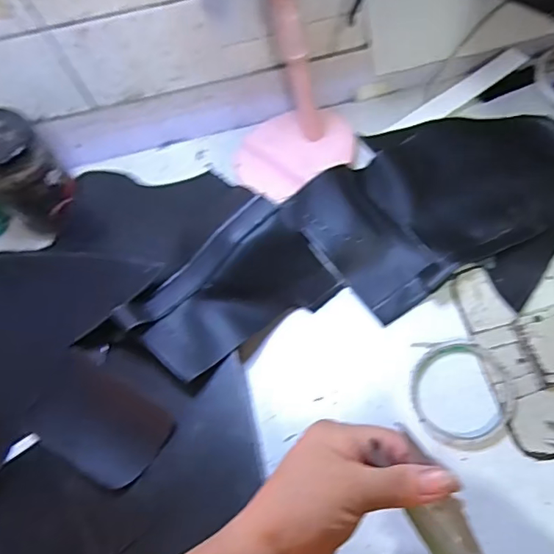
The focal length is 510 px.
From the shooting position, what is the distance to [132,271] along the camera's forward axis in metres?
0.45

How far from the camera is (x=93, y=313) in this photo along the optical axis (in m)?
0.45

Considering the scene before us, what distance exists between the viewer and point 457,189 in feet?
1.63

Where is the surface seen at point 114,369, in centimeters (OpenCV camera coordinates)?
(-12.3, 7.7, 43.2)

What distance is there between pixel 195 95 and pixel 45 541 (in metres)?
0.42

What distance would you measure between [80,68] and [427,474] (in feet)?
1.57

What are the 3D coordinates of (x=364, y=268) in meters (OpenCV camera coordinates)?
(0.082, -0.006, 0.468)

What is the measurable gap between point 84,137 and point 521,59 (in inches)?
18.28

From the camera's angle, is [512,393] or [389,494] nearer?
[389,494]

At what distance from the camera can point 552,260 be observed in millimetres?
439

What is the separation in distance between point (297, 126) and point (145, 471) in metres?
0.35

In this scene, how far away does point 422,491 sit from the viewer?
0.23 meters

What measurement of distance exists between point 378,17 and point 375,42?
23 mm

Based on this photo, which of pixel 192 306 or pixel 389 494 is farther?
pixel 192 306

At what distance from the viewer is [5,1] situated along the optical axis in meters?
0.49

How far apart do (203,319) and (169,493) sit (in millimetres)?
138

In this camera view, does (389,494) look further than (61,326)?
No

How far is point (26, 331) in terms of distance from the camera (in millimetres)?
451

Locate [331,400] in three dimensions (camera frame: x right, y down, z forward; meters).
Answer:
(0.046, 0.104, 0.417)

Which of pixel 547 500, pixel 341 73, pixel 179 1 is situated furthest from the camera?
pixel 341 73

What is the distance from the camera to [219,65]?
55.0 centimetres

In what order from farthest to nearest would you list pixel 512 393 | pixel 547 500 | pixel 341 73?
1. pixel 341 73
2. pixel 512 393
3. pixel 547 500

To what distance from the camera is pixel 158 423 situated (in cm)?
40.5
